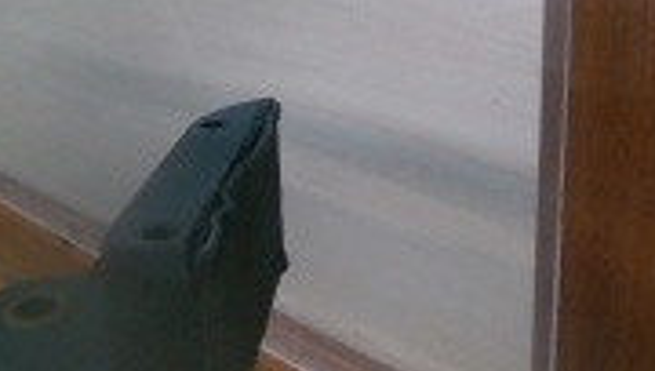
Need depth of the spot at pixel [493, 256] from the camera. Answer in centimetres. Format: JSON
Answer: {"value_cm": 9.6}
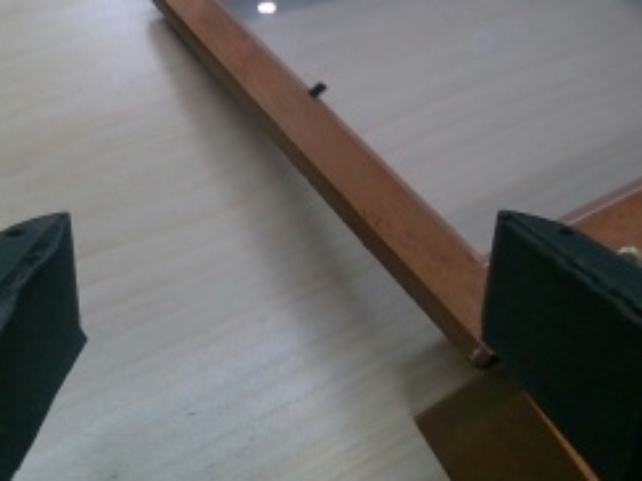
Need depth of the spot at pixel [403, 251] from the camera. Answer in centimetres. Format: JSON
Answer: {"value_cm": 14.8}
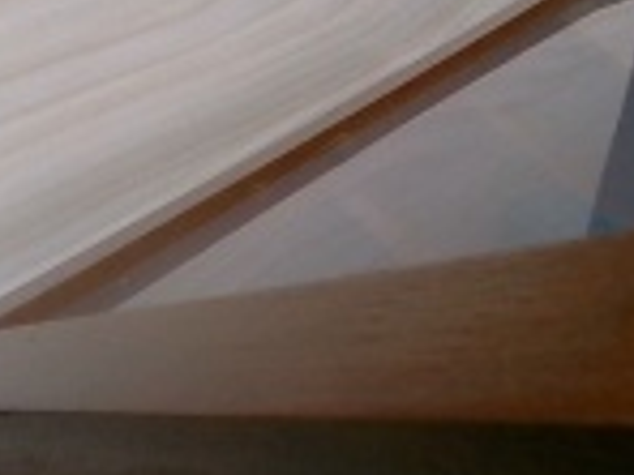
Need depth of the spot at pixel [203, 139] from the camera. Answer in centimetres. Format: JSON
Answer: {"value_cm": 29.3}
